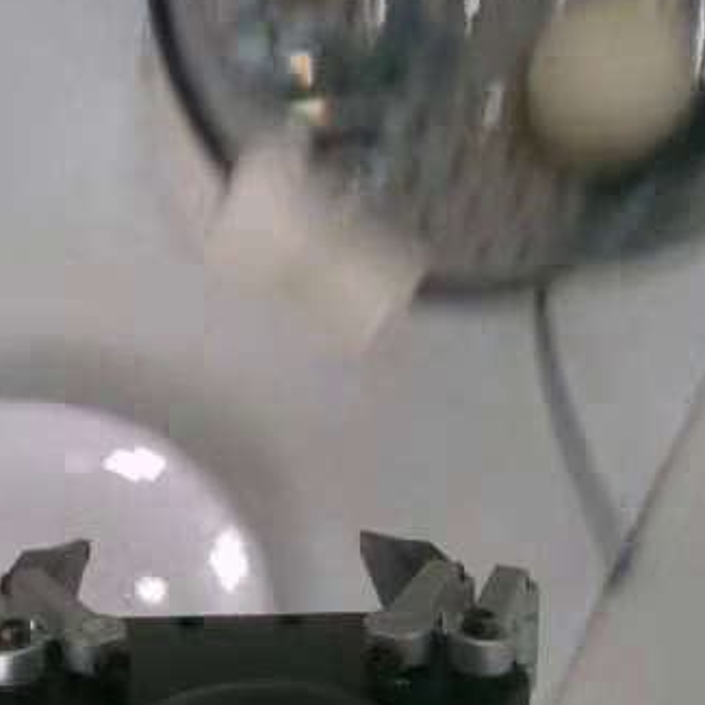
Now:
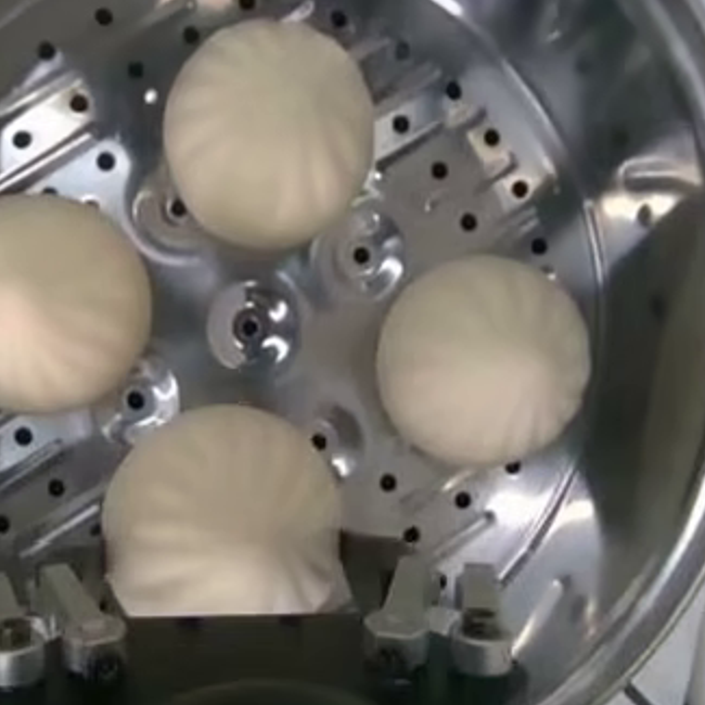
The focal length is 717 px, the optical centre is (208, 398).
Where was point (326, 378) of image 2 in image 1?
[499, 47]
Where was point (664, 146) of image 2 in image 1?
out of view
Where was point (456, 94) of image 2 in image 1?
out of view
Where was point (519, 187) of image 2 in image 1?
out of view
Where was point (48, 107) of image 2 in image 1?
out of view
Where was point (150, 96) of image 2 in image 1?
out of view
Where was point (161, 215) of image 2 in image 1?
out of view
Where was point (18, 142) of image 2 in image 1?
out of view
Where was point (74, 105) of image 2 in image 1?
out of view
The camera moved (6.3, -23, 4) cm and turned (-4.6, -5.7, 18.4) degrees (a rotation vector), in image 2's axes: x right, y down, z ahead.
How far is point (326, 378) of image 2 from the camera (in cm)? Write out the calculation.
In image 1: (499, 47)
Lens distortion: small
Without the rotation = (499, 47) rotated by (4.6, 5.7, -18.4) degrees = (452, -137)
Shift in y = -137 − 378 = -515 px
Pixels from centre = -137 − 398 = -535 px
Depth = (focal length × move down − pixels from centre × move ahead) ÷ shift = (717 × (-23) − (-535) × 4) ÷ (-515) = (-16491 − (-2140)) ÷ (-515) = -14351 ÷ (-515) = 27.9 cm
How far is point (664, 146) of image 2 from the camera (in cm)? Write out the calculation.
In image 1: out of view, so can't triangulate
Estimated depth ≈ 22.3 cm
